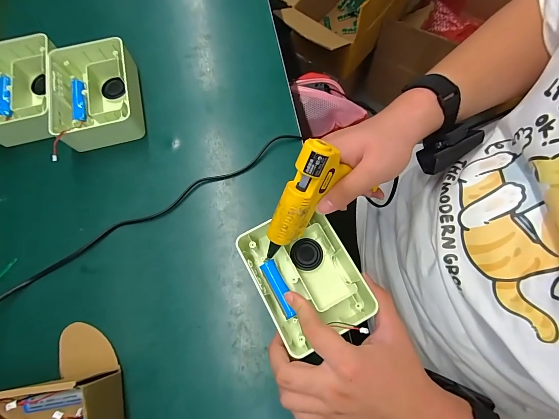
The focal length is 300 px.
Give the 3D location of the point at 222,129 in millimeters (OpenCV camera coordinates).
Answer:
(-83, -116, 433)

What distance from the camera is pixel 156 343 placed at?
34.9 centimetres

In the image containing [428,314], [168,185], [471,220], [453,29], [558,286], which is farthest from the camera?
[453,29]

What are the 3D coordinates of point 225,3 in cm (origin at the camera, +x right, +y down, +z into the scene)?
(-9.0, -34.3, 49.9)

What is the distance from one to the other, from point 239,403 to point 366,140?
1.015ft

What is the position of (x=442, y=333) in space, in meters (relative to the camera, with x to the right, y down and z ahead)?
(0.192, 0.146, 0.354)

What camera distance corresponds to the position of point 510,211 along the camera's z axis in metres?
0.296

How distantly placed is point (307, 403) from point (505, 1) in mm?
1358

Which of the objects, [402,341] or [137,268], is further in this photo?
[137,268]

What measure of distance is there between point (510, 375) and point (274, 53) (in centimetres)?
52.8

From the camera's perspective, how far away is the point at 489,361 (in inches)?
13.10

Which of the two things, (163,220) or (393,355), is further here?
(163,220)

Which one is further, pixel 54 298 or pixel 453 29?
pixel 453 29

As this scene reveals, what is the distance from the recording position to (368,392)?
271mm

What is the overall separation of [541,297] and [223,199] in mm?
351

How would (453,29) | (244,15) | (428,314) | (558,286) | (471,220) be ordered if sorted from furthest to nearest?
(453,29) > (244,15) > (428,314) > (471,220) > (558,286)

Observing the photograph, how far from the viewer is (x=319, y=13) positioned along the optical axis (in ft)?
3.346

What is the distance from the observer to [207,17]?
1.603 feet

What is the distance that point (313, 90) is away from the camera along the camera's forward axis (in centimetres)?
64.5

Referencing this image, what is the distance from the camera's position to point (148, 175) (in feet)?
1.345

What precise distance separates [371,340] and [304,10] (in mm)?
1014

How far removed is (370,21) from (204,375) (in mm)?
933

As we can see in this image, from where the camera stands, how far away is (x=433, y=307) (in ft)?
1.138
